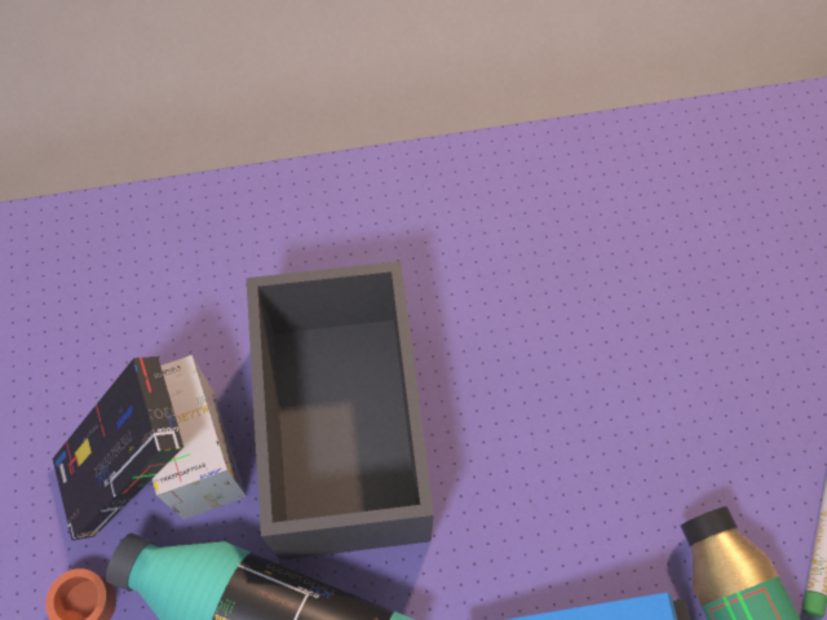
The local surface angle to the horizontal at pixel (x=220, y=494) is 90°.
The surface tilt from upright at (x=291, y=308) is 0°.
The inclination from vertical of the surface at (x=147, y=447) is 38°.
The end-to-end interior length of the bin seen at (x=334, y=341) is 139 millimeters.
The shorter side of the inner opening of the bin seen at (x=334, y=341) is 79 millimeters.
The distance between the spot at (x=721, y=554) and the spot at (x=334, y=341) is 269 millimeters.
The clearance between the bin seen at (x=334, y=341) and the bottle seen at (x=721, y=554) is 147 millimeters.
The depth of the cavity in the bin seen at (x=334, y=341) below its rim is 74 millimeters.
